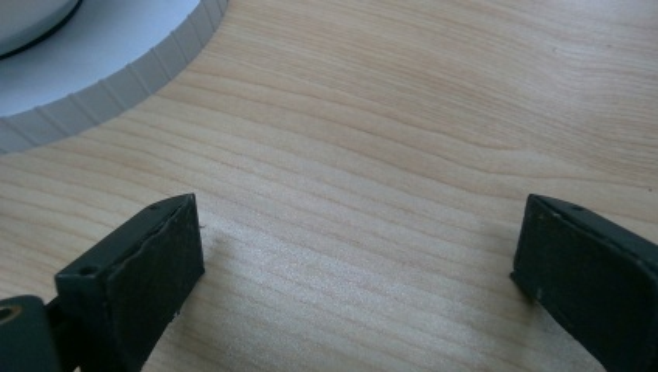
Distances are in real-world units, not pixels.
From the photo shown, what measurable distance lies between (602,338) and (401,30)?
0.125 meters

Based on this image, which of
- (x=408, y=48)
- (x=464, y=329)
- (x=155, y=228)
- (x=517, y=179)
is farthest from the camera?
(x=408, y=48)

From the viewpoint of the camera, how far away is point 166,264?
6.8cm

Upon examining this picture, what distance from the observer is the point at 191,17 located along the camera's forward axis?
12.7cm

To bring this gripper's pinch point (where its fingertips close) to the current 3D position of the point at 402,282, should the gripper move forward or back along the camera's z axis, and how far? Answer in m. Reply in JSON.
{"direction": "back", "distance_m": 0.018}

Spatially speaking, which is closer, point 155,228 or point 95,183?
point 155,228

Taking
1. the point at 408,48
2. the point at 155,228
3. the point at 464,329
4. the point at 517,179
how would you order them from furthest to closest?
the point at 408,48
the point at 517,179
the point at 464,329
the point at 155,228

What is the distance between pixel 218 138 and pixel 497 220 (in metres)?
0.095

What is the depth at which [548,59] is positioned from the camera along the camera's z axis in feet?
0.440

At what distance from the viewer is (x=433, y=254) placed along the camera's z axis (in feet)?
0.323

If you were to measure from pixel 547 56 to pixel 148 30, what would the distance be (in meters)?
0.154

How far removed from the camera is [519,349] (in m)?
0.087

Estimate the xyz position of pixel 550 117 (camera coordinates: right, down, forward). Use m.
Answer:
(0.080, -0.025, 0.121)

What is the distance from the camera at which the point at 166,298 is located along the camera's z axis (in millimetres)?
68

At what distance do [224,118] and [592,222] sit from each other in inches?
4.29

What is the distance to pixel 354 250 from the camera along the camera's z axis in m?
0.099

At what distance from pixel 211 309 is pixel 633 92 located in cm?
16.6

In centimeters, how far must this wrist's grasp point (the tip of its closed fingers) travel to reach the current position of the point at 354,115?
3.3

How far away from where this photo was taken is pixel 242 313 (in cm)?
9.1

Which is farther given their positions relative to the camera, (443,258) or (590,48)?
(590,48)

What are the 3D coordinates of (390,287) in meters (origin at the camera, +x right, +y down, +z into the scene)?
(0.017, 0.028, 0.094)

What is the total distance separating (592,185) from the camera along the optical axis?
10.8 cm

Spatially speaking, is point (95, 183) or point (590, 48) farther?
point (590, 48)

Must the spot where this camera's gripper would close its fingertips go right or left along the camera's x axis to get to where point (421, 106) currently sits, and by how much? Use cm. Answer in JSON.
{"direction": "right", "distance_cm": 2.5}

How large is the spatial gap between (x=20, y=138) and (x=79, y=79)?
27mm

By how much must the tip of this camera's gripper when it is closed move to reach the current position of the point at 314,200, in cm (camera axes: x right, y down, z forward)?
(-1.3, -0.2, -0.6)

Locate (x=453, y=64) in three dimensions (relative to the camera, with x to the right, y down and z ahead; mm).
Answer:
(50, -48, 133)
